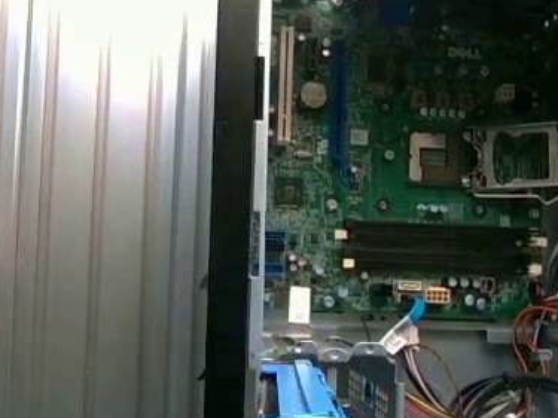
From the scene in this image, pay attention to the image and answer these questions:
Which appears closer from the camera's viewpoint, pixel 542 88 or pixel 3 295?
pixel 3 295

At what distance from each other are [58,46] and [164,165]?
0.399ft

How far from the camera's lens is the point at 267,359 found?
28.9 cm

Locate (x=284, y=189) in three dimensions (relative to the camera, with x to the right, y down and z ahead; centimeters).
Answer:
(0.4, -1.4, 44.0)

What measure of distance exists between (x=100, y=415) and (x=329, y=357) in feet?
0.74

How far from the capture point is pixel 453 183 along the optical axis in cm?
45.0

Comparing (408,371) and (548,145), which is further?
(548,145)

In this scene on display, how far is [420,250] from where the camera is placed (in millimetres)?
439

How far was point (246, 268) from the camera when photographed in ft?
0.91

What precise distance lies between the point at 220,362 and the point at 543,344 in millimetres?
276

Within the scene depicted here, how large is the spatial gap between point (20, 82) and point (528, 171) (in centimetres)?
39.1

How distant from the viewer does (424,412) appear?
37.3cm

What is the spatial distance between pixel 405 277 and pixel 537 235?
102mm

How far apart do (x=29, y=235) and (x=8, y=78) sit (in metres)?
0.12

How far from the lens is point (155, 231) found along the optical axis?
17.64 inches

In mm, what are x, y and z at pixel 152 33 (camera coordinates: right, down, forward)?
(-98, -135, 467)

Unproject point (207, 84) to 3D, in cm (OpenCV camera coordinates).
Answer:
(-5.6, -9.6, 46.8)

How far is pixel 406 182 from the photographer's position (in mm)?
450

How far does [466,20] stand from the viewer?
0.47m

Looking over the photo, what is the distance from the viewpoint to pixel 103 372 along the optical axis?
0.43 meters
